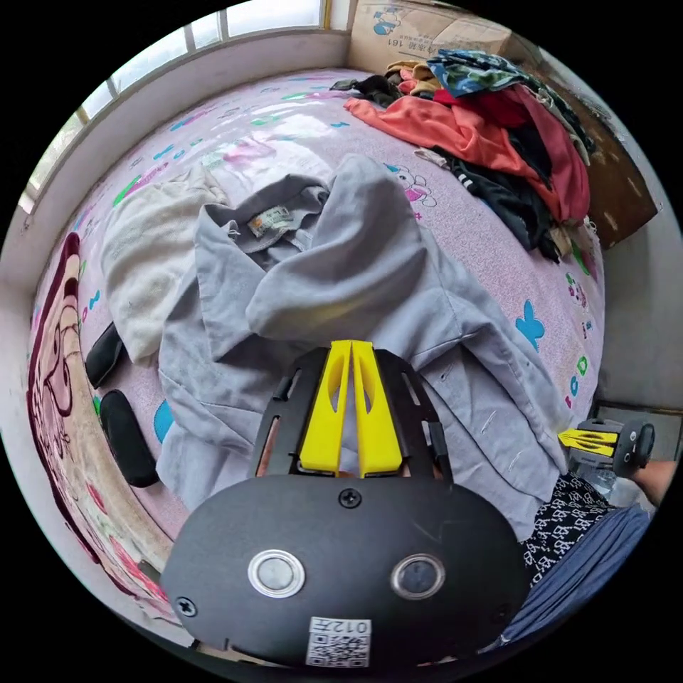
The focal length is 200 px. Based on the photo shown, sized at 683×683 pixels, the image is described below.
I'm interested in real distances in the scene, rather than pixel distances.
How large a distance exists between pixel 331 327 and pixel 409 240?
4.39 inches

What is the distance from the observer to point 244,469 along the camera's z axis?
6.60 inches

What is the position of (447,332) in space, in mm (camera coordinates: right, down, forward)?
(94, -14, 168)

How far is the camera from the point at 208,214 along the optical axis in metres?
0.15

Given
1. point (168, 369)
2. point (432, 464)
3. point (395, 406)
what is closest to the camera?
point (432, 464)

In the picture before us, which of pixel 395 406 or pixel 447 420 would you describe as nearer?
pixel 395 406

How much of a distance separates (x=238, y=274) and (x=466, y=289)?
22.2cm

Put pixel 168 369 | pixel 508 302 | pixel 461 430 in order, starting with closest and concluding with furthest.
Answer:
1. pixel 168 369
2. pixel 461 430
3. pixel 508 302

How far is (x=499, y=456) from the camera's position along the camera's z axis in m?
0.18

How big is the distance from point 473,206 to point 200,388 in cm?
46.1

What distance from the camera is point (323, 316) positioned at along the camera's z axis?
0.15 metres

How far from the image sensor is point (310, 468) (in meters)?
0.06

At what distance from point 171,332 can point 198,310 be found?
3.3 cm

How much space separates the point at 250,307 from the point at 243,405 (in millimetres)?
80

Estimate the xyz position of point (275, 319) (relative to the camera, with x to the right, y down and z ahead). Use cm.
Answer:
(-4.9, -2.1, 13.8)

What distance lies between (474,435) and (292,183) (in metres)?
0.36

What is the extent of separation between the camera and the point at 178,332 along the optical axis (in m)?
0.14

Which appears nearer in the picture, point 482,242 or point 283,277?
point 283,277

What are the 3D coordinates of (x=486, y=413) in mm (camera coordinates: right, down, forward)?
(163, 75, 187)

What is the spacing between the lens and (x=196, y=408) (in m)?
0.14

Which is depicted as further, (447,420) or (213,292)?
(447,420)

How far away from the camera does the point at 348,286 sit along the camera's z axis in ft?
0.51

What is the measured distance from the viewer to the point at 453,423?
18.3 centimetres
